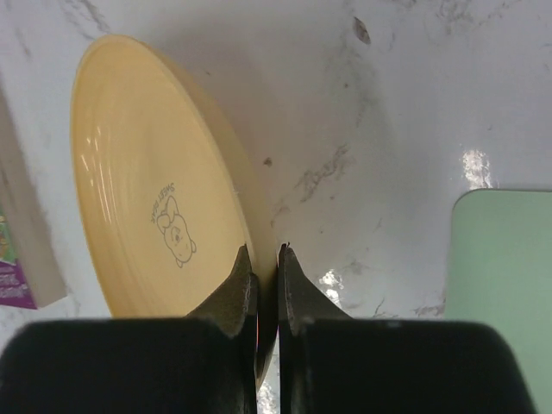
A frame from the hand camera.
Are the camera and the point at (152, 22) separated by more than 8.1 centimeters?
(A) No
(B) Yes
B
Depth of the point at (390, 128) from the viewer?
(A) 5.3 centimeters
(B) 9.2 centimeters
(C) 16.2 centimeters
C
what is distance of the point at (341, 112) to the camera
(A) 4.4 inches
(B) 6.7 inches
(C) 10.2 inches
B
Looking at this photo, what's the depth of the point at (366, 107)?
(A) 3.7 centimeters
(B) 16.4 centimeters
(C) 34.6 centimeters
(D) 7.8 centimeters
B
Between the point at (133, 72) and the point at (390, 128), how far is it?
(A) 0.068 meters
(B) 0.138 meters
B
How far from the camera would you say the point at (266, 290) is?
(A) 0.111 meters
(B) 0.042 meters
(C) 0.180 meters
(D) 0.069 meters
A
